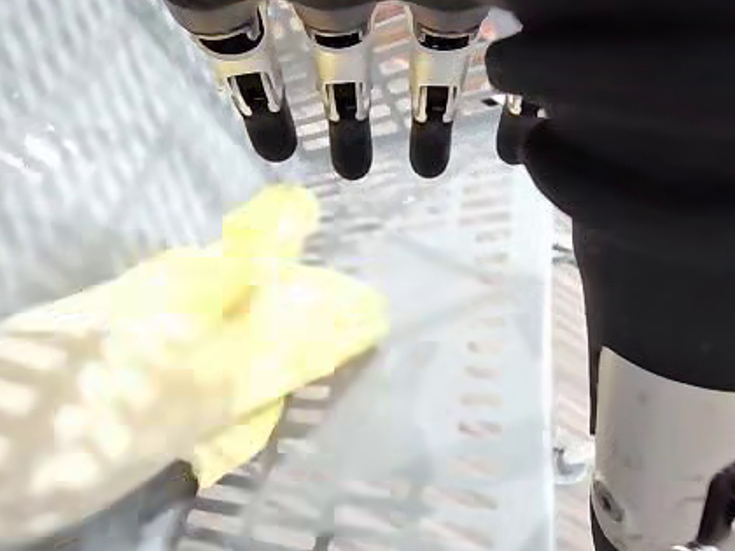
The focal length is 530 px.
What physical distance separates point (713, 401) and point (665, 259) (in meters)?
0.03

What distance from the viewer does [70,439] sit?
17.9 centimetres

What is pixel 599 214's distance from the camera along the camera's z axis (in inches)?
2.59

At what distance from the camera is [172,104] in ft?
1.10

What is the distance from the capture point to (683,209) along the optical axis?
0.06 meters

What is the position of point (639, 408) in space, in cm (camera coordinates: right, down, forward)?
(4.4, 2.1, 8.1)

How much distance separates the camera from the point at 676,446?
0.266 feet

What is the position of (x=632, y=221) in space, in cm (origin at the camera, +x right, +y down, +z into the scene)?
(3.2, -0.7, 6.2)

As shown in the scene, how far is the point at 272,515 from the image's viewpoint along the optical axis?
24.1 centimetres

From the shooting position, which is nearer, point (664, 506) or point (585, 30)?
point (585, 30)

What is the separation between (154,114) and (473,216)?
19.8 cm

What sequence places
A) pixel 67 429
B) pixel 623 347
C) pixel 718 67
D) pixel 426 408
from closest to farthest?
pixel 718 67 < pixel 623 347 < pixel 67 429 < pixel 426 408

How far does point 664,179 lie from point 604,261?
0.02 metres

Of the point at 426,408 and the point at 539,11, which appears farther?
the point at 426,408

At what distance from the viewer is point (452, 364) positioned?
0.843ft

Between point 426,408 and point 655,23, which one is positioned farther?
point 426,408

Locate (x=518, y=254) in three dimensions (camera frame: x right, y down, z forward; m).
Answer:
(0.082, -0.011, 0.280)

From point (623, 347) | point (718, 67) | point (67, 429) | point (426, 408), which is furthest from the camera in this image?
point (426, 408)

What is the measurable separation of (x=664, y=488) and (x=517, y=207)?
0.758ft

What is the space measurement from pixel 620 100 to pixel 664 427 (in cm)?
5.3

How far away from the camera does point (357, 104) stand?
0.17 meters

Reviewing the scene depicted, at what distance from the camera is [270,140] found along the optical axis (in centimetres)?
17.3

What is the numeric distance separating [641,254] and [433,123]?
0.394ft
